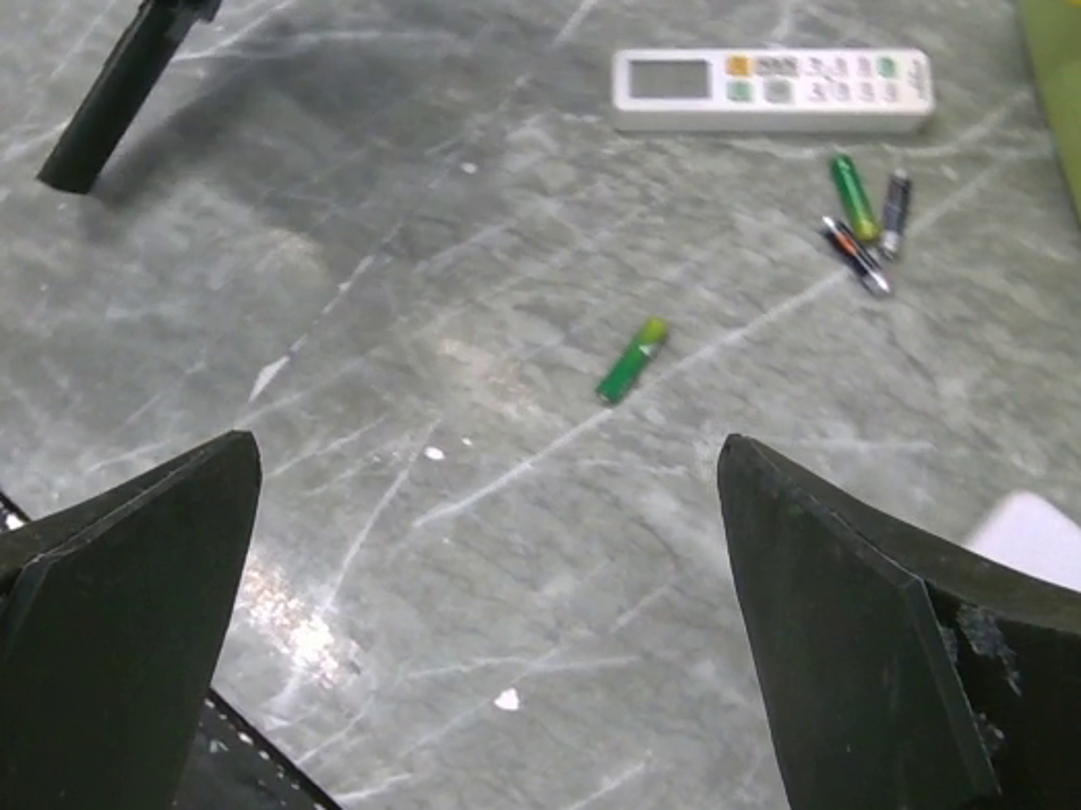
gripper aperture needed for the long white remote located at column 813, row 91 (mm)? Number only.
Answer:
39
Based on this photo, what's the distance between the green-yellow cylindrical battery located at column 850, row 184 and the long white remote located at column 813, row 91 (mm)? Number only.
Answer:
47
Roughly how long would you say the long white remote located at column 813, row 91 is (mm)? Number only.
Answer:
150
